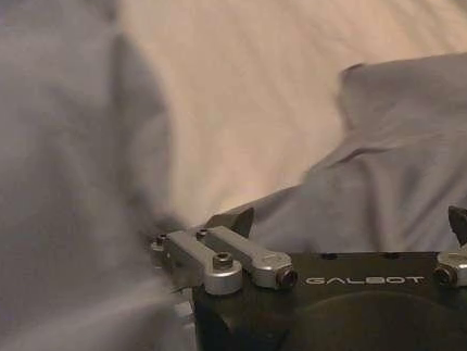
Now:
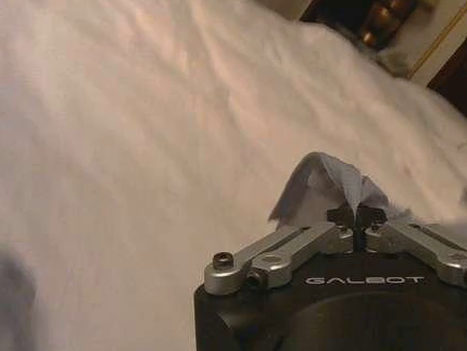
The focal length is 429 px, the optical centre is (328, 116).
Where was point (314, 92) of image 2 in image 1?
out of view
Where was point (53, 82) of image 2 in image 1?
out of view
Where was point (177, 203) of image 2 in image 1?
out of view
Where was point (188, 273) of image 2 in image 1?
[257, 33]
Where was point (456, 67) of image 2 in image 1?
out of view
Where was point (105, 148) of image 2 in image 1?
out of view
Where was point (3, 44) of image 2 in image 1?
out of view
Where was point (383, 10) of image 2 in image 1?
out of view
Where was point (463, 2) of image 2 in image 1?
out of view
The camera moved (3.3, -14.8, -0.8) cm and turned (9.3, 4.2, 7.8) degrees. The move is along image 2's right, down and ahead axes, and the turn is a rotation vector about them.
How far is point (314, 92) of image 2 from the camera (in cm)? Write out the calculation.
In image 1: out of view, so can't triangulate
Estimated depth ~ 114.1 cm
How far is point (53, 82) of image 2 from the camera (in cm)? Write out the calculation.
In image 1: out of view, so can't triangulate
Estimated depth ~ 48.1 cm
